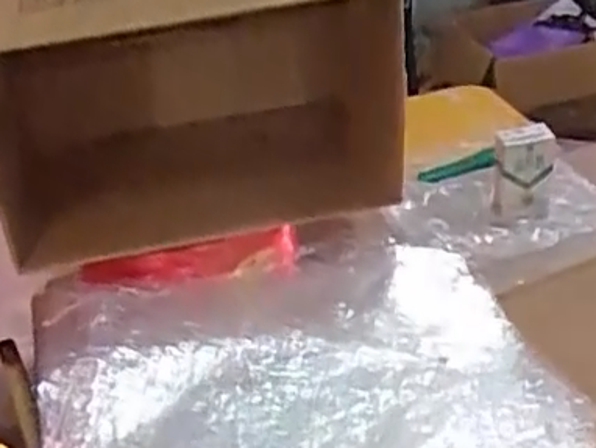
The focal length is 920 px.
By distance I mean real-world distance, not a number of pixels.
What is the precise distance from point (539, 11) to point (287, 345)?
1.701 m

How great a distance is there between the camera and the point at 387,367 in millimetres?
891

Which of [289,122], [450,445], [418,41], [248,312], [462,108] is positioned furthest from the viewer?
[418,41]

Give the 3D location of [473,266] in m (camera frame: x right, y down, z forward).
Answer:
(0.196, 0.047, 1.023)

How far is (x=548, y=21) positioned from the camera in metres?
2.348

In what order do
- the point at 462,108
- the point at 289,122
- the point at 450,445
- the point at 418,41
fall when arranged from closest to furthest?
the point at 450,445
the point at 289,122
the point at 462,108
the point at 418,41

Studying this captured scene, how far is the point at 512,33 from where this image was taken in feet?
7.738

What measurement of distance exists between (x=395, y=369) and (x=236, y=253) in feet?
0.714

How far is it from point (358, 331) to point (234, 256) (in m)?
0.159

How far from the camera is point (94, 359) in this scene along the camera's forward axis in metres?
0.903

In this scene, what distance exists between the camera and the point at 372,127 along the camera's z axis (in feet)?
3.393

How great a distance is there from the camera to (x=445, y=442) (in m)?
0.813

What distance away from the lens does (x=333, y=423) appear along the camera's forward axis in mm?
838

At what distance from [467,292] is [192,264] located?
29.1 cm

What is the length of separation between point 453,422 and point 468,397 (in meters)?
0.033

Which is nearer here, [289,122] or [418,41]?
[289,122]

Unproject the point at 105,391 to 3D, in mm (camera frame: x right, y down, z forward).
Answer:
(-187, 162, 906)

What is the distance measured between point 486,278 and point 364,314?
0.546 feet

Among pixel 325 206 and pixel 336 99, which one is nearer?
pixel 325 206

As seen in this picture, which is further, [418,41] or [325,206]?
[418,41]

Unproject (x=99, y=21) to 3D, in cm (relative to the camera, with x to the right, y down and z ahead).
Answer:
(-19.9, -20.3, 93.0)

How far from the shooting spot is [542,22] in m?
2.358

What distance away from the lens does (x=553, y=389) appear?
86.7 centimetres
